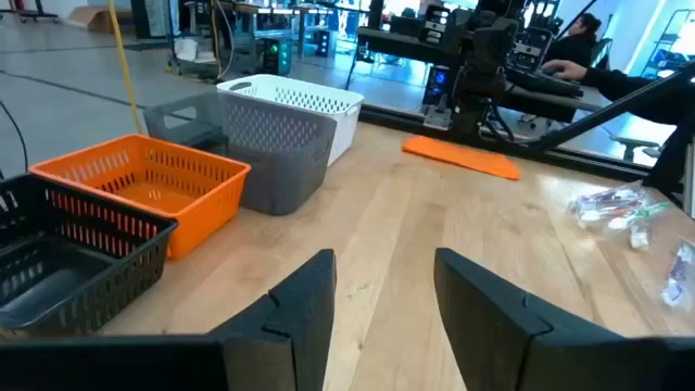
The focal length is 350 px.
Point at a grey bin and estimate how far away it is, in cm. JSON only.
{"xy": [276, 137], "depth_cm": 49.2}
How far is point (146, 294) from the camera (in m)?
0.265
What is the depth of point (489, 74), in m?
0.637
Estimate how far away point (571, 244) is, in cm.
41.9
